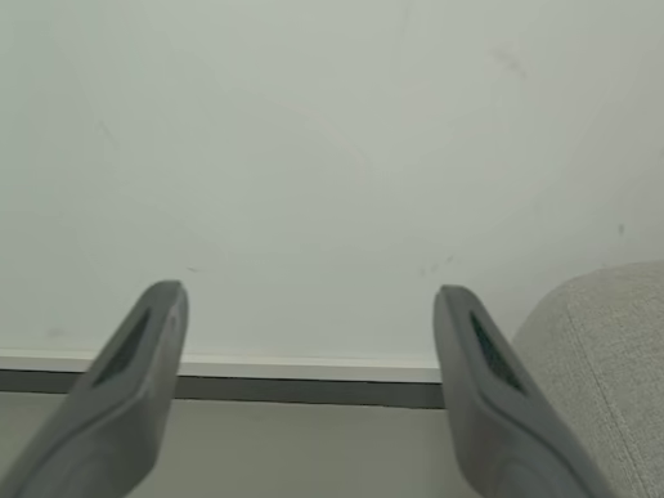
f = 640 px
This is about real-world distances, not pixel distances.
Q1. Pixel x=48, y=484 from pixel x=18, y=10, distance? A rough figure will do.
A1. Roughly 27 inches

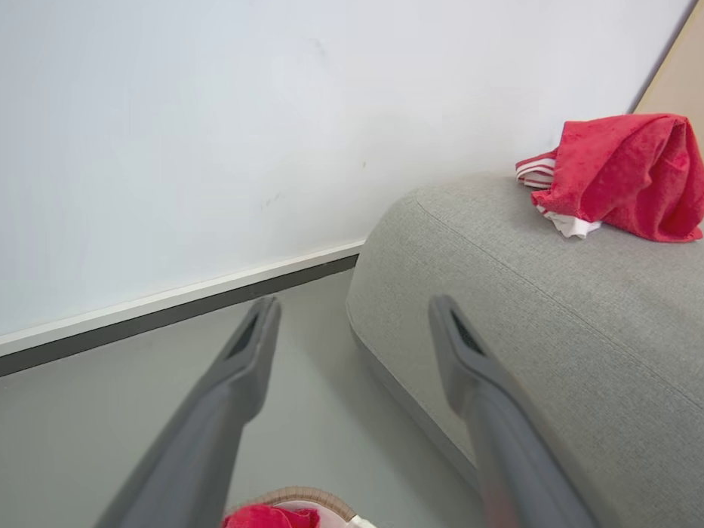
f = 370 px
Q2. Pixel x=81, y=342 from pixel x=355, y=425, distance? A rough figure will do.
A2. Roughly 17 inches

